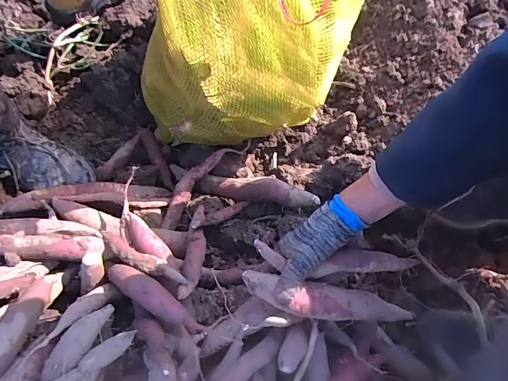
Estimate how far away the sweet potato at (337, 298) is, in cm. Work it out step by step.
Edges: (247, 288), (412, 317)
True span ≈ 19.7 cm
Span in pixels = √((412 − 247)² + (317 − 288)²) = 168 px
Focal length ≈ 390 px
Distance = focal length × true span / span in pixels = 390 × 19.7 / 168 = 45.7 cm
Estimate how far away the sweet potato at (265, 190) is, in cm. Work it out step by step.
Edges: (195, 184), (319, 199)
True span ≈ 19.9 cm
Span in pixels = √((319 − 195)² + (199 − 184)²) = 125 px
Distance = focal length × true span / span in pixels = 390 × 19.9 / 125 = 62.1 cm
